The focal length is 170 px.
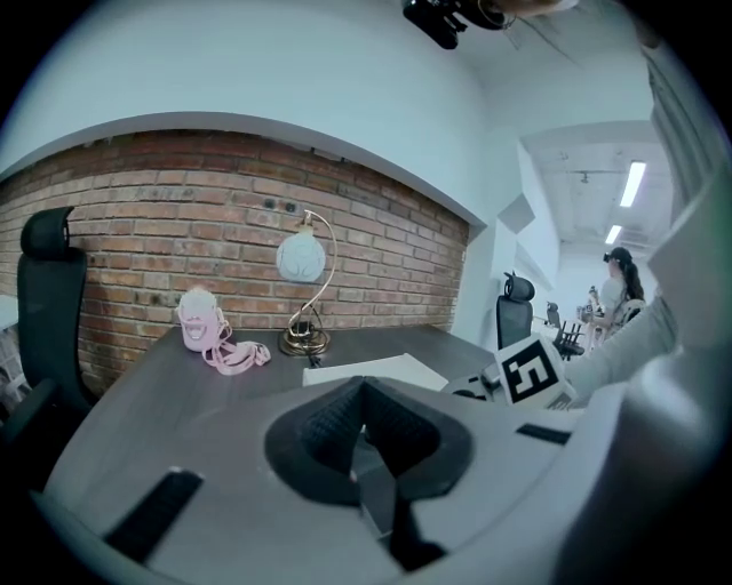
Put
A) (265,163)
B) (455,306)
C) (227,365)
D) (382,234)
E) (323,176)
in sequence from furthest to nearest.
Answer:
(455,306)
(382,234)
(323,176)
(265,163)
(227,365)

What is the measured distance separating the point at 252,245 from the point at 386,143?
0.59 meters

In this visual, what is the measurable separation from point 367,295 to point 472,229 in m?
0.86

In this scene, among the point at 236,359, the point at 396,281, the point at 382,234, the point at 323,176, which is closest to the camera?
the point at 236,359

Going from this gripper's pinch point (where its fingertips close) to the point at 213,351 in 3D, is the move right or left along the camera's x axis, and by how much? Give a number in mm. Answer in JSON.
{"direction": "left", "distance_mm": 404}

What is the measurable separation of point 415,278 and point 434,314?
28.9cm

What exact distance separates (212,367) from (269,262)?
366 mm

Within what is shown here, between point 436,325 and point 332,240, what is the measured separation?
2.628ft

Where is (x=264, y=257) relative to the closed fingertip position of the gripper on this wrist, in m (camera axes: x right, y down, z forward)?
(-0.347, -0.170, 0.422)

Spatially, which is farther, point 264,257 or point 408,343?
point 408,343

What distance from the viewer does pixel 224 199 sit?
43.0 cm

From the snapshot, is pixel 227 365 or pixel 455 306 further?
pixel 455 306

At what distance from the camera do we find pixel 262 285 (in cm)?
54.3

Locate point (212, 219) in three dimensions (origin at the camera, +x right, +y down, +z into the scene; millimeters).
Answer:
(-493, -233, 425)

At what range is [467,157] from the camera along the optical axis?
0.73 metres

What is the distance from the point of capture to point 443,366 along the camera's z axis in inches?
20.16

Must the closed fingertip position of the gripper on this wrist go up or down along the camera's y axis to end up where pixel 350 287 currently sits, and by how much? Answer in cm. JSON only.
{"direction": "up", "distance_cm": 7.2}

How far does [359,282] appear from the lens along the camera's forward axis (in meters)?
0.72

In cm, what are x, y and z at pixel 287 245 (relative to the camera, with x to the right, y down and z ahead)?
(-19.2, -11.7, 40.1)

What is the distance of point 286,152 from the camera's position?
1.583 ft

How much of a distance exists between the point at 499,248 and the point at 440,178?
24.00 inches

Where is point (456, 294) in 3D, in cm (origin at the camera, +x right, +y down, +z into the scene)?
(61.7, 1.6, 107.6)

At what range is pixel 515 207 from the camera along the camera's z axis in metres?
0.80

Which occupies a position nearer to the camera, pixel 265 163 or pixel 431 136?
pixel 265 163

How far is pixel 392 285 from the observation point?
805 mm

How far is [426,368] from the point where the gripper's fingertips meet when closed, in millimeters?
293

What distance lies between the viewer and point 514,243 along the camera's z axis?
1.02m
